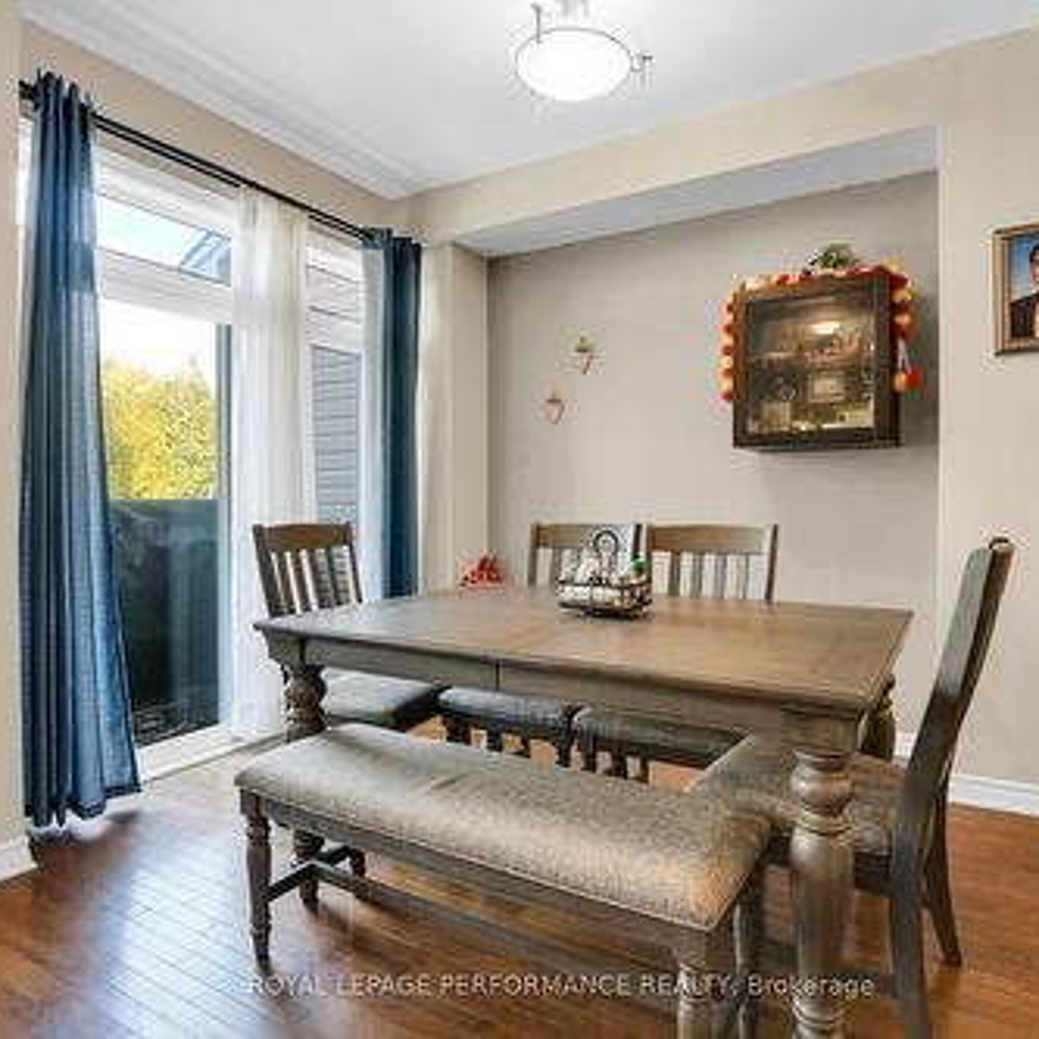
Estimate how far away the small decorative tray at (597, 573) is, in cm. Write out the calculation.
Endpoints: (556, 588), (651, 588)
Actual size ~ 26.6 cm
Size in pixels = 651 - 556 = 95 px
Focal length ~ 760 px
Depth = focal length * actual size / size in pixels = 760 * 26.6 / 95 = 212.8 cm
